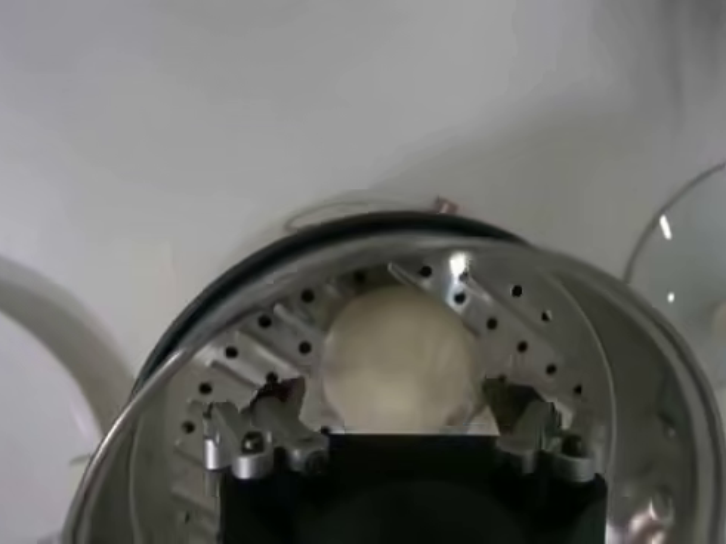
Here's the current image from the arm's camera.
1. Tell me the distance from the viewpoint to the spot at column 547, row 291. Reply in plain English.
Roughly 26.9 centimetres.
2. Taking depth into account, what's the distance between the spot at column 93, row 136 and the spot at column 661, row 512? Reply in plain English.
That's roughly 42.8 centimetres.
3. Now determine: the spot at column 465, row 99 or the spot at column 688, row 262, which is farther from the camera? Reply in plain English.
It's the spot at column 688, row 262.
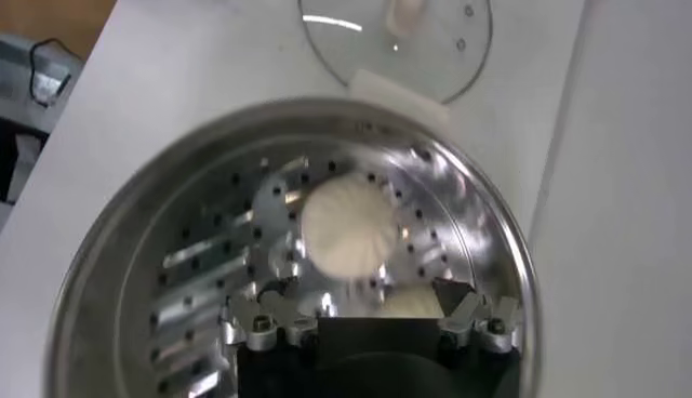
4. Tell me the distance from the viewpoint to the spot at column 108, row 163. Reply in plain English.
Roughly 38.5 centimetres.
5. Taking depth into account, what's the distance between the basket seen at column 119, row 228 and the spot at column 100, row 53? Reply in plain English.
That's roughly 30.1 centimetres.
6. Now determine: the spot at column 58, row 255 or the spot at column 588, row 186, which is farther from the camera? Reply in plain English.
It's the spot at column 588, row 186.
